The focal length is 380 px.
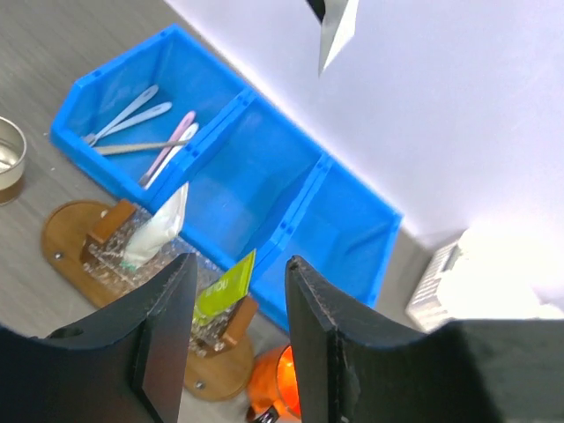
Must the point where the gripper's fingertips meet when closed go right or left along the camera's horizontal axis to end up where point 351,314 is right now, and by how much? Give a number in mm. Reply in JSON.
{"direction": "right", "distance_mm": 33}

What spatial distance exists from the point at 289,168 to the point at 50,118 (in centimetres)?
36.3

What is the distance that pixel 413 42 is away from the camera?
2.025 ft

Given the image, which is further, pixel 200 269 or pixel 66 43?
pixel 66 43

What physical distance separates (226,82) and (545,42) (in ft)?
1.448

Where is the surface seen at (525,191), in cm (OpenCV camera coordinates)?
(40.6, -3.3, 67.6)

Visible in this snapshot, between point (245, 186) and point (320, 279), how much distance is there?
519 millimetres

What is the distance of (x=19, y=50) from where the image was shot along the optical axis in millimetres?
524

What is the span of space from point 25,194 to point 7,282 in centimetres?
11.3

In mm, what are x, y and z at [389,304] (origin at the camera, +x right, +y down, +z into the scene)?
(184, 162, 679)

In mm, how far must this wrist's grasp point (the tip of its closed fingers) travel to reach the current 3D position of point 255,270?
337

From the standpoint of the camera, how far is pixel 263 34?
71.5 cm

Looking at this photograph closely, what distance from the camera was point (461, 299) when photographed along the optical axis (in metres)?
0.687

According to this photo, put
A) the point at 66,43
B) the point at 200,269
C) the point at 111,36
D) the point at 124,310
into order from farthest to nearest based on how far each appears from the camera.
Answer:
the point at 111,36
the point at 66,43
the point at 200,269
the point at 124,310

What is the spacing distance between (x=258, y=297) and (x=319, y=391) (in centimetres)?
42.8

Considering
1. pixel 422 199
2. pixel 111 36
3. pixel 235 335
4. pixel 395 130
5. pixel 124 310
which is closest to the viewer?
pixel 124 310

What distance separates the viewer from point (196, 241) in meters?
0.464

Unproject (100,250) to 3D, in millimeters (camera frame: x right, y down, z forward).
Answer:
(-185, 40, 370)

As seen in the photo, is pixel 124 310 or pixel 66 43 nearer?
pixel 124 310

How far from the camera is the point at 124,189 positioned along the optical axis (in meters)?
0.461

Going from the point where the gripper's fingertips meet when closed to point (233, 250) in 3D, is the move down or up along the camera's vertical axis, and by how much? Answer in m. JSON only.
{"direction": "down", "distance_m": 0.038}

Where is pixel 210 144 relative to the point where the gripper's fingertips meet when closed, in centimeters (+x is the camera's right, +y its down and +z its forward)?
(-7.7, -10.7, 34.5)

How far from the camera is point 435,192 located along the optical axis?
75.1cm

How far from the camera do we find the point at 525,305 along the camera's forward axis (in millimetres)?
708

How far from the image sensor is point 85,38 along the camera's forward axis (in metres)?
0.596

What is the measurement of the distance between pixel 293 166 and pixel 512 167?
36.3cm

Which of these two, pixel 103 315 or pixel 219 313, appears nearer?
pixel 103 315
